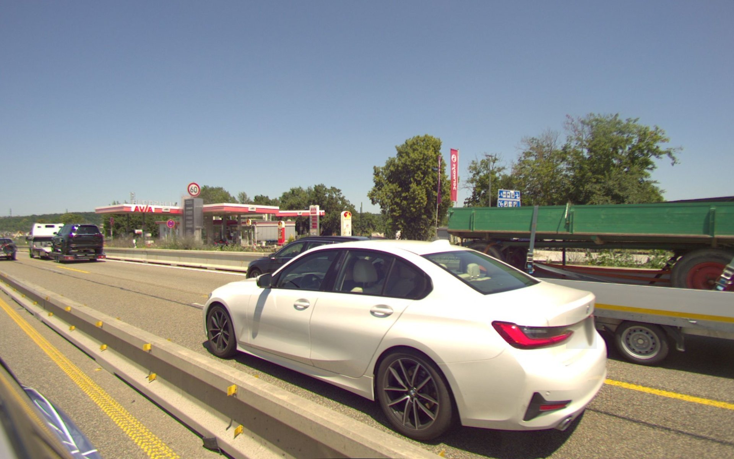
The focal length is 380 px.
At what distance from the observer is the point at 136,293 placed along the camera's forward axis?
10.2 meters

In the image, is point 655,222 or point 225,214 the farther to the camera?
point 225,214

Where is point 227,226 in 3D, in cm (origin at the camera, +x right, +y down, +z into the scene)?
(-2031, -28, 5796)

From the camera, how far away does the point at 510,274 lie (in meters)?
2.52

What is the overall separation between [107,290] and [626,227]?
1219cm

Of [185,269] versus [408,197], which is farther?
[408,197]

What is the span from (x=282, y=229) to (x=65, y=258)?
3156 centimetres

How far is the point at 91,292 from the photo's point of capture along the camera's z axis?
34.2 ft

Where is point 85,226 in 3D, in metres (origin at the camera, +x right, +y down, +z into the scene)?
(-16.33, -0.10, 22.57)

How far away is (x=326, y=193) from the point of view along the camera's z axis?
258 ft

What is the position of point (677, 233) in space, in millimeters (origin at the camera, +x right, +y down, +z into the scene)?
(3721, 62, 4488)

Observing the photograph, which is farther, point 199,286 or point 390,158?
point 390,158

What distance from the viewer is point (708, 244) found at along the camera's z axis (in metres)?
4.69

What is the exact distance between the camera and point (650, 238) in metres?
4.72

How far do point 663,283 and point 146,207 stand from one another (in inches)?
2045

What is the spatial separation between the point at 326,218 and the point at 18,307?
7022 cm

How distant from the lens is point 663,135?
40.6m

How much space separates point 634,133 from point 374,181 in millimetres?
30591

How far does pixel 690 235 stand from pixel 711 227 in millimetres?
434

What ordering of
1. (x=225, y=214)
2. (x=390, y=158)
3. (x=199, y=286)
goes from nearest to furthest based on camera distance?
(x=199, y=286) < (x=390, y=158) < (x=225, y=214)

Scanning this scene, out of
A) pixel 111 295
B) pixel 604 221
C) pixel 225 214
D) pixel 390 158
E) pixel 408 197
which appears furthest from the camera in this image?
pixel 225 214

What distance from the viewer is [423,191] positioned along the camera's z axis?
33.2 meters

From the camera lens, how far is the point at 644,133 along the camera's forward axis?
133 feet
